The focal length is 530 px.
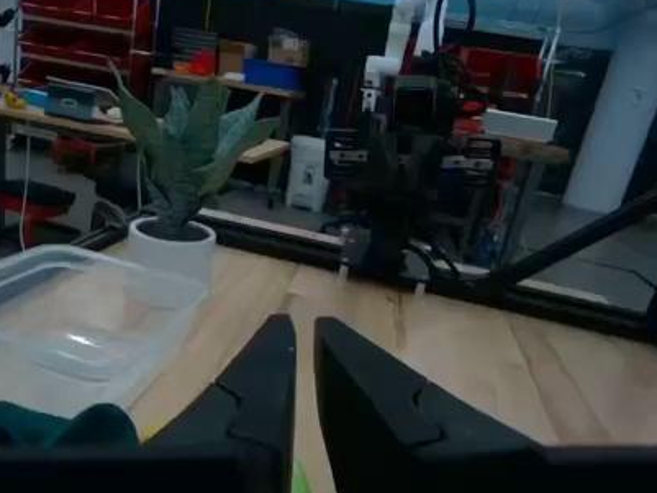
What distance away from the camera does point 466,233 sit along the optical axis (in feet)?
11.616

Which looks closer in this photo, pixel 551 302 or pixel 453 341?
pixel 453 341

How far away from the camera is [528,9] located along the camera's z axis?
197.53 inches

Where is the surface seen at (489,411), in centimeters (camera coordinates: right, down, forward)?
(14.1, 14.8, 49.3)

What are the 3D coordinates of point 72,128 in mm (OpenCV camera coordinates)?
(-1155, -535, 2268)

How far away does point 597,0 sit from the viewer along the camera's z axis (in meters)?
5.052

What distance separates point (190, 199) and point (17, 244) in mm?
2900

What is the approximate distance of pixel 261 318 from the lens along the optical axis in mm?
579

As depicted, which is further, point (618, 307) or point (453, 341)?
point (618, 307)

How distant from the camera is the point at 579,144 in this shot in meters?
5.309

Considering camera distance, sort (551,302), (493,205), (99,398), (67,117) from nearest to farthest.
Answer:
(99,398) < (551,302) < (67,117) < (493,205)

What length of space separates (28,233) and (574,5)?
4.942 m

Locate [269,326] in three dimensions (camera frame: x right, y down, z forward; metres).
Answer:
(-0.011, 0.015, 0.097)

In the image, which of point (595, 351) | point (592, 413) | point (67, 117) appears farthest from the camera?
point (67, 117)

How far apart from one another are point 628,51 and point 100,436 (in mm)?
5853

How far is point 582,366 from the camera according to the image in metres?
0.636

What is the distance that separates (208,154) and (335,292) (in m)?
0.253

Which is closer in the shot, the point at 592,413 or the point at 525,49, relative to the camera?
the point at 592,413

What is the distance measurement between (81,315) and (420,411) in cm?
48.8

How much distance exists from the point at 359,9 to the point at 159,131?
4.453 m

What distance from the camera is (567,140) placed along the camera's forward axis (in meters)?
5.304

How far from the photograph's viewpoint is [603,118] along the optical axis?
5.221m

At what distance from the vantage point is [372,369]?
81 millimetres
